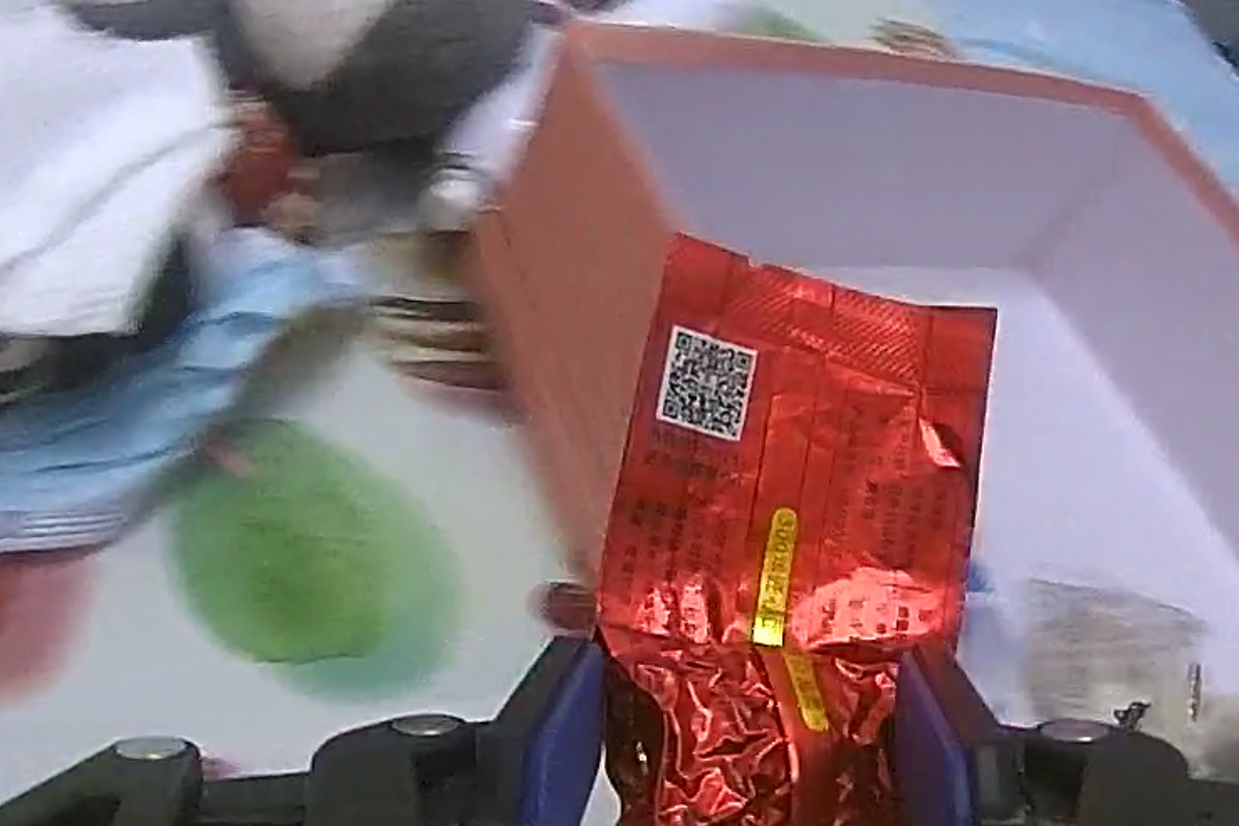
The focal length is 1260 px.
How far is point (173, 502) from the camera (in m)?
0.355
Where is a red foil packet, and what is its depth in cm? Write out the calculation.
Location: (798, 487)
Opposite edges: (603, 560), (961, 605)
Size in pixels = sqrt((961 - 603)^2 + (605 - 560)^2) = 361 px
True size: about 4.7 cm
Distance = focal length * true size / size in pixels = 1260 * 4.7 / 361 = 16.4 cm
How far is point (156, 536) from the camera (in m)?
0.345
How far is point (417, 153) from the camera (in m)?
0.503
